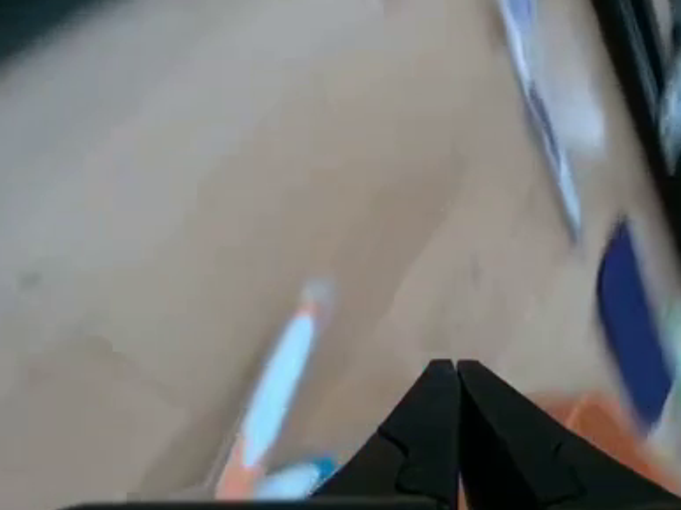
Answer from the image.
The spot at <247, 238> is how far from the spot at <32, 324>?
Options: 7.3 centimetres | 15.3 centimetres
7.3 centimetres
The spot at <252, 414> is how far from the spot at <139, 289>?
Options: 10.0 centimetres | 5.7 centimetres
5.7 centimetres
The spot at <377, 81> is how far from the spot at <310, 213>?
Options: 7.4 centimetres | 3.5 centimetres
7.4 centimetres
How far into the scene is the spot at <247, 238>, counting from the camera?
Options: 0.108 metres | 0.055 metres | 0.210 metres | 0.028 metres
0.210 metres
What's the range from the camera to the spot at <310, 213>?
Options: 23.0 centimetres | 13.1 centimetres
23.0 centimetres
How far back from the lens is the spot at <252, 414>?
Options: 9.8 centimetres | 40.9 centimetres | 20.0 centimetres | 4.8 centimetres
20.0 centimetres
